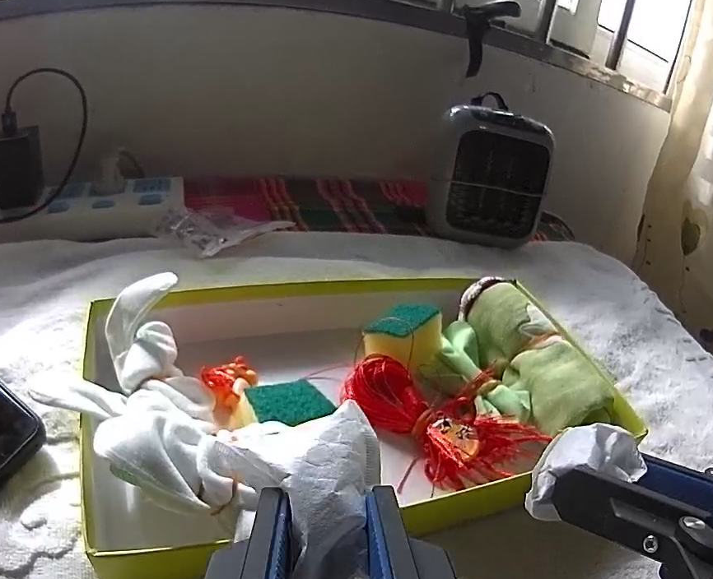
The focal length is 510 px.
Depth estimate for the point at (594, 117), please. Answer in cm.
63.8 centimetres

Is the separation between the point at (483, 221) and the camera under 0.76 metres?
Yep

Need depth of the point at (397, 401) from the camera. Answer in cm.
24.8 centimetres

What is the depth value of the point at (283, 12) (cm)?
46.5 centimetres

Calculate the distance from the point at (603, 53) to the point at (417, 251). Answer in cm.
51.0 centimetres

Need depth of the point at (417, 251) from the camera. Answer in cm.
44.8 centimetres

